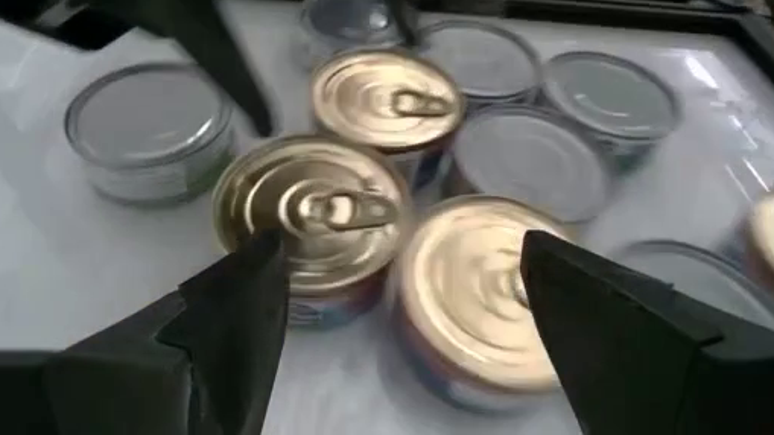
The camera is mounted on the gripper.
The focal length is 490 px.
(1) The gold lids at (312, 207): still ahead of the fingertips after they advance 200 millimeters in the direction they face?
Solution: No
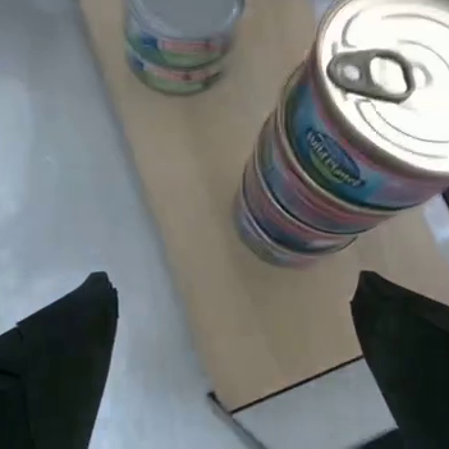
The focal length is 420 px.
(2) The gold pull-tab lid: still ahead of the fingertips after they advance 25 millimeters in the direction they face?
Solution: Yes
